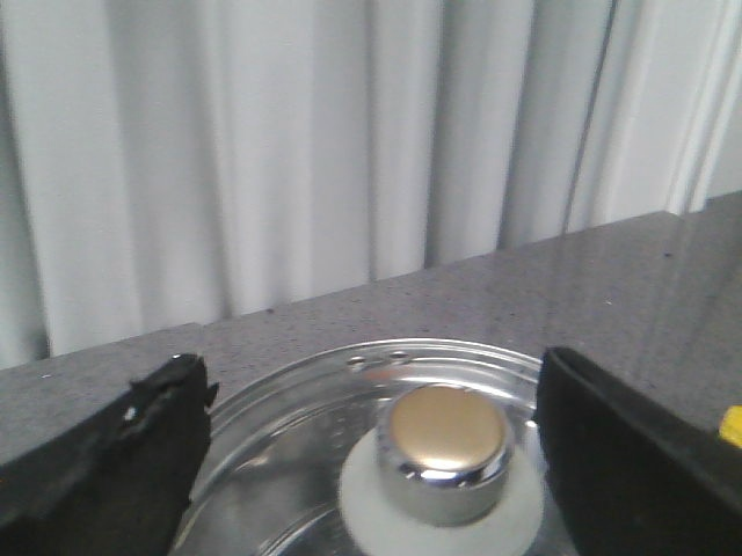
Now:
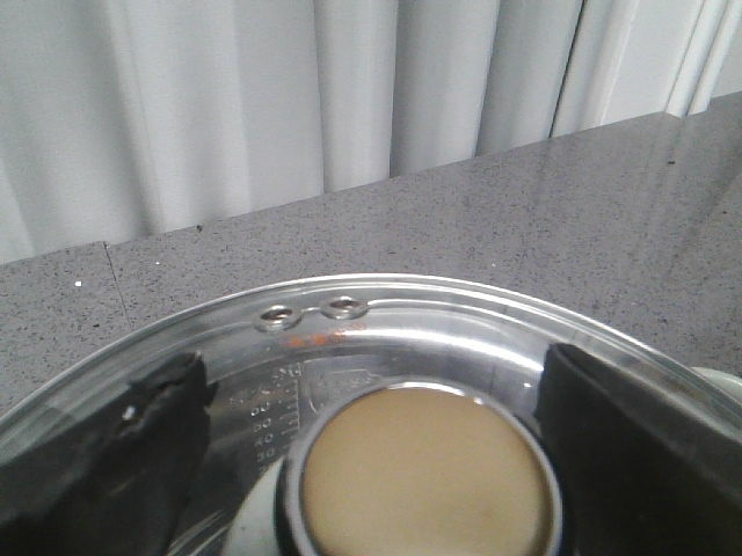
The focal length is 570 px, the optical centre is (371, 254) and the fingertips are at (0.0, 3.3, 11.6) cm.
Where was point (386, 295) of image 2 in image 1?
[423, 354]
